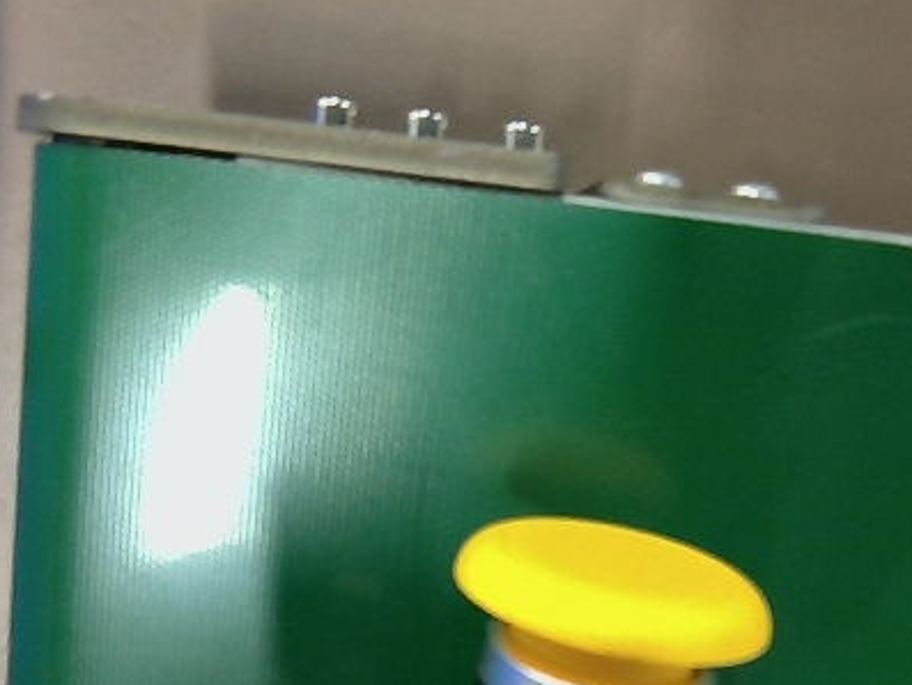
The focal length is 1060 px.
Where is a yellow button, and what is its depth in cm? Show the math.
Pixel: (630, 607)
Edges: (456, 567), (766, 645)
Size in the image = sqrt((766 - 456)**2 + (645 - 567)**2) = 320 px
Actual size ~ 4.5 cm
Depth = focal length * actual size / size in the image = 1060 * 4.5 / 320 = 14.9 cm
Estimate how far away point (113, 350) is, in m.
0.157
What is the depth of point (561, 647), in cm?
14.6
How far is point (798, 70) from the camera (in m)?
0.216
